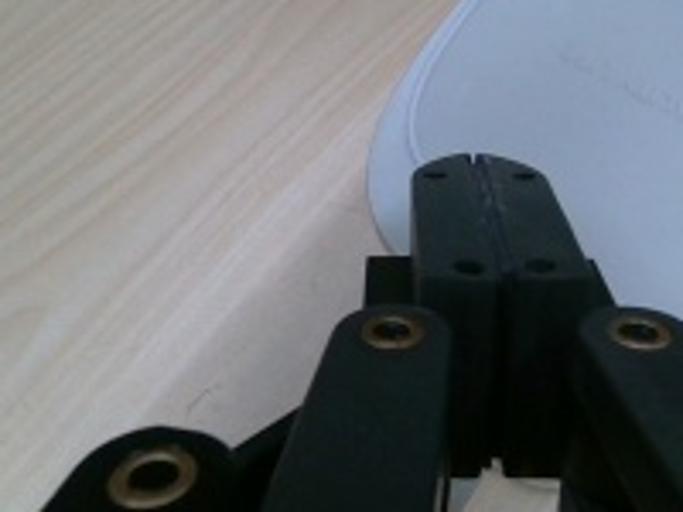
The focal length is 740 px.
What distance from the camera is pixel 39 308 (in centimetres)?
24.0

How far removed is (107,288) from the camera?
24.3cm

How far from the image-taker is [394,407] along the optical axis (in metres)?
0.066

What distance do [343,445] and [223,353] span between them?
172mm

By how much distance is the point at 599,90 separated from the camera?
0.106 metres

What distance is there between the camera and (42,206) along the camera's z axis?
259 mm

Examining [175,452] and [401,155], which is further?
[401,155]

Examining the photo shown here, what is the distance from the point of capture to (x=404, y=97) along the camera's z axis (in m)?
0.109

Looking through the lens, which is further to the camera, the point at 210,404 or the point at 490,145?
the point at 210,404

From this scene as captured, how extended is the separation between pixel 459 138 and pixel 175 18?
226mm

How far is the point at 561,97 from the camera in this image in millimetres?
106

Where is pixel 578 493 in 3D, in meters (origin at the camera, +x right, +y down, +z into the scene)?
(0.026, 0.026, 0.080)

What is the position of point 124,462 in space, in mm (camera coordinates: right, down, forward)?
(-18, 17, 65)

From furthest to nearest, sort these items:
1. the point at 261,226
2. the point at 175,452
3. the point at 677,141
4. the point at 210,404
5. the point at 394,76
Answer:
1. the point at 394,76
2. the point at 261,226
3. the point at 210,404
4. the point at 677,141
5. the point at 175,452

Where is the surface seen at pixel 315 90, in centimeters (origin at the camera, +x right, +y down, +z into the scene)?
(-0.9, -6.3, 28.0)

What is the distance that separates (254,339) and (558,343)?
16.1 cm

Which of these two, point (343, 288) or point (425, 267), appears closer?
point (425, 267)

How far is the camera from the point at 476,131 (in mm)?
105

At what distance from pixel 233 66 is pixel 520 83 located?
19.7 centimetres

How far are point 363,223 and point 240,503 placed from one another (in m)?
0.190

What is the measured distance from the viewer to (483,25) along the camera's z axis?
0.372 feet

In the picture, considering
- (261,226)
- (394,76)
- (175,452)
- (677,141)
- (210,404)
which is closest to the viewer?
(175,452)

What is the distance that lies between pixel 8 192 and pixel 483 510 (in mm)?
185
